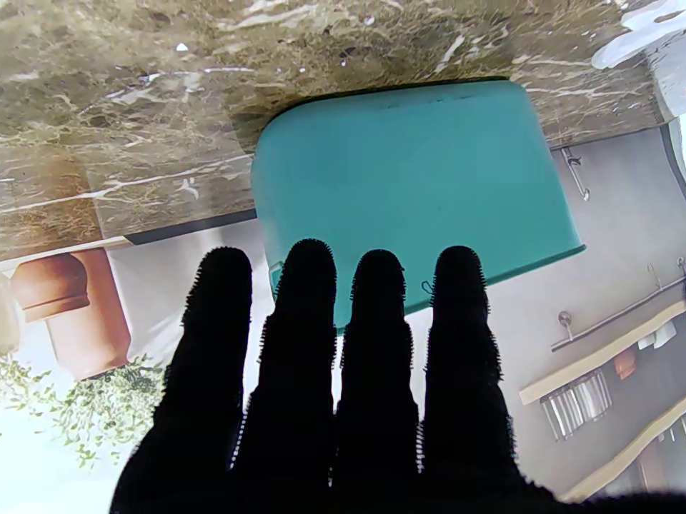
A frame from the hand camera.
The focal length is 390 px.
Question: What's the distance from my viewpoint to the spot at column 611, row 278 in cm?
Answer: The depth is 83.0 cm.

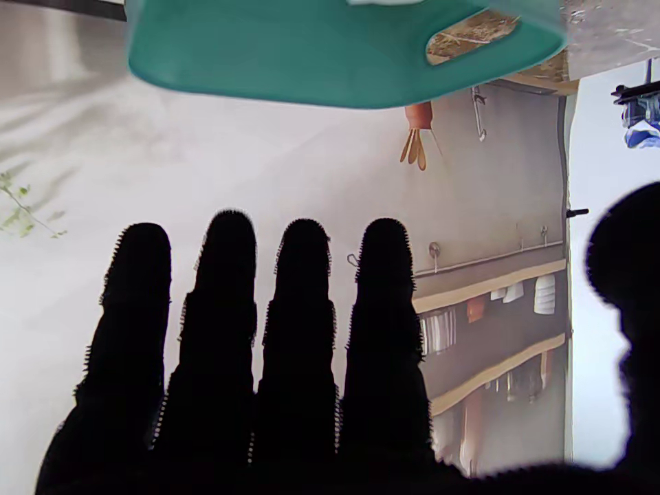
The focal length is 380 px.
Question: What's the distance from my viewpoint to the spot at column 567, row 213 in cm?
Answer: The depth is 112.5 cm.

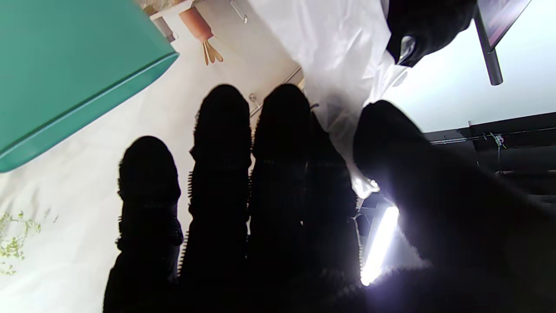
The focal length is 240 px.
Question: What's the distance from my viewpoint to the spot at column 529, row 107 in cm?
Answer: The depth is 216.6 cm.

